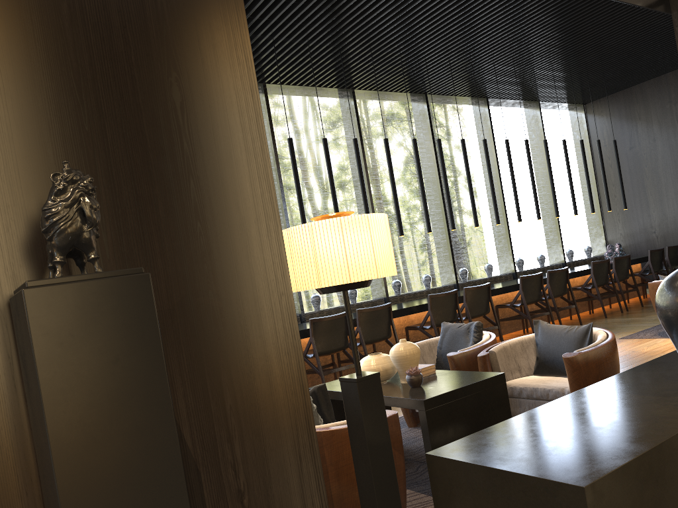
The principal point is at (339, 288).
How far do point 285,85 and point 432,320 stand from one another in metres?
3.92

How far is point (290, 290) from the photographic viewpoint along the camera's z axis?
1.74 metres

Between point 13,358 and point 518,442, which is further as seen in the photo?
point 518,442

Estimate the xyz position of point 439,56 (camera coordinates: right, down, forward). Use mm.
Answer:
(1373, -3159, 7968)

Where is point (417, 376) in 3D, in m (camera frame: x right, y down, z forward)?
(0.40, 0.45, 3.00)

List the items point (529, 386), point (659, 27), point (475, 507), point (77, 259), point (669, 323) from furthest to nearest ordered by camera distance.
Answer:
point (659, 27), point (529, 386), point (669, 323), point (475, 507), point (77, 259)

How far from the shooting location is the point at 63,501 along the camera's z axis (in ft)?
3.58

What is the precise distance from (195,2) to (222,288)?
807mm

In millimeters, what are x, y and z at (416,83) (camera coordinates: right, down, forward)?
(1190, -3138, 8962)

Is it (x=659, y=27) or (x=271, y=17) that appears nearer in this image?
(x=271, y=17)

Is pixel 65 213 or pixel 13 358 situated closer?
pixel 65 213

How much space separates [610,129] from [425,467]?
35.0 feet

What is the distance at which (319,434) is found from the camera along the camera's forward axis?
2.22 m

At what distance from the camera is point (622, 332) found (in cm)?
687

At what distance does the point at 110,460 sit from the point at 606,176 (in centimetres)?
1262

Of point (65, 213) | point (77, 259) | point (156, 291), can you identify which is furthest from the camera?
point (156, 291)

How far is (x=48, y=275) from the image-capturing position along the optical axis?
4.51ft

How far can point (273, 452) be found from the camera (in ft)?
5.44

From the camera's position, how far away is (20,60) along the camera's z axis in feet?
4.53

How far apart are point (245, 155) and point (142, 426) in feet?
2.77

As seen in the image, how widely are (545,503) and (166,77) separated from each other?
1.52 m

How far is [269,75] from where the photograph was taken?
768 centimetres

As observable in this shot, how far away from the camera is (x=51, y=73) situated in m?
1.42
